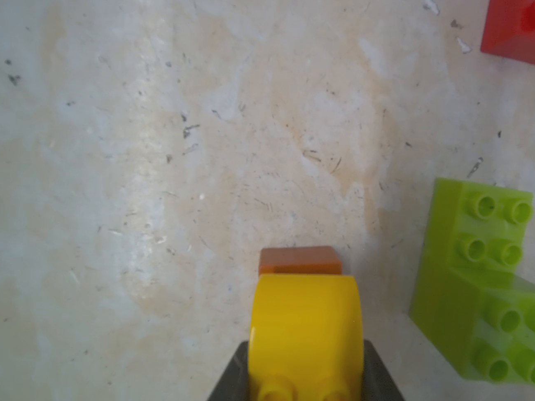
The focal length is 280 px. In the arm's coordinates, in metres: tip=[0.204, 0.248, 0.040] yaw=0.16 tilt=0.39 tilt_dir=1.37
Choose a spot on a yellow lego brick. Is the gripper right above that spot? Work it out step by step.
Yellow lego brick: pixel (306, 325)
Where the gripper would land: (309, 347)
Gap right in the image ≈ -0.003 m
Gap up in the image ≈ 0.019 m
Image right, in the arm's axes = (cos(yaw), sin(yaw)) = (cos(0.16), sin(0.16)) = (0.987, 0.159)
Image up, in the arm's axes = (-sin(yaw), cos(yaw)) = (-0.159, 0.987)
Move = gap right × image right + gap up × image up = -0.003 × (0.987, 0.159) + 0.019 × (-0.159, 0.987) = (-0.006, 0.018) m
Target = tip + move = (0.204, 0.248) + (-0.006, 0.018) = (0.198, 0.266) m
Distance to move = √((-0.006)² + 0.018²) = 0.019 m
Lined up (within 0.02 m)? 0.019 < 0.02, so yes
